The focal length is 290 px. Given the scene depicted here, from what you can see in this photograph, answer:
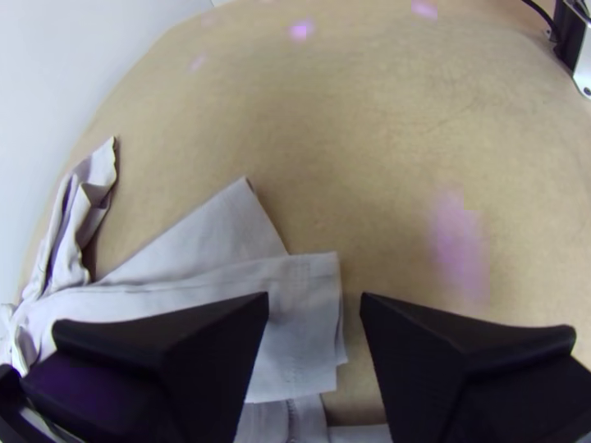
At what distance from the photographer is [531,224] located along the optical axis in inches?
3.73

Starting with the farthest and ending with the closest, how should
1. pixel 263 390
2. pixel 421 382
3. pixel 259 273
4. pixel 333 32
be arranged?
pixel 333 32, pixel 259 273, pixel 263 390, pixel 421 382

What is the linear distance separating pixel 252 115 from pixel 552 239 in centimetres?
19.3

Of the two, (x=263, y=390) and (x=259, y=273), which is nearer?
(x=263, y=390)

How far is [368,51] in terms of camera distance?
17.9 centimetres

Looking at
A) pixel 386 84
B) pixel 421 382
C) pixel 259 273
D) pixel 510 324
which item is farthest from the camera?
pixel 386 84

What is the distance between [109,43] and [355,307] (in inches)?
26.62

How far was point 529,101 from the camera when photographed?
118 mm

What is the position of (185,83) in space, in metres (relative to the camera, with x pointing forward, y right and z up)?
(0.256, -0.116, 0.144)

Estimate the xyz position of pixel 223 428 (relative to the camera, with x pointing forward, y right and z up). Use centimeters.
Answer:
(6.1, -2.1, -5.7)

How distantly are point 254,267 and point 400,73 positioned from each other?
0.492 ft

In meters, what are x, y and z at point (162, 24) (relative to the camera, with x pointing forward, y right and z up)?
(0.538, -0.350, 0.506)

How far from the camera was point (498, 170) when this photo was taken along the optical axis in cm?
11.1

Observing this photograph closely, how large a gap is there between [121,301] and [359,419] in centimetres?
14.6

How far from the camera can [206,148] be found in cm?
18.9

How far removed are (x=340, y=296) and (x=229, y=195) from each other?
0.274 ft

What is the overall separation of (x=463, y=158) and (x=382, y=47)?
0.116 metres

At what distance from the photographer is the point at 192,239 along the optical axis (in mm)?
152

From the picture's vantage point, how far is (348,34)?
0.199 meters

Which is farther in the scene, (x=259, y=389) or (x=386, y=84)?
(x=386, y=84)

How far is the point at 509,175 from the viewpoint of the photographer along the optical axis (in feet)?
0.352

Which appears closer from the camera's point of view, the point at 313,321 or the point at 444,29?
the point at 313,321

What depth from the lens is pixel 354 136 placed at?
5.84 inches
